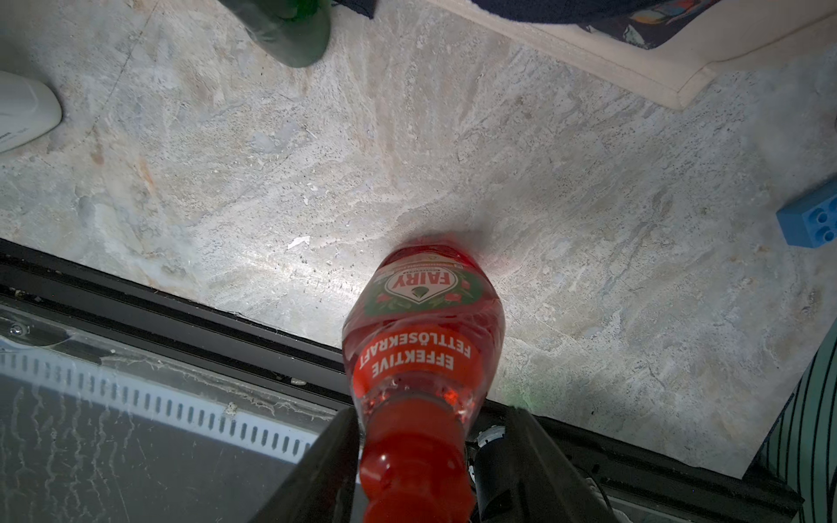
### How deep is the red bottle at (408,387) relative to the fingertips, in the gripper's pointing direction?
1.3 cm from the fingertips.

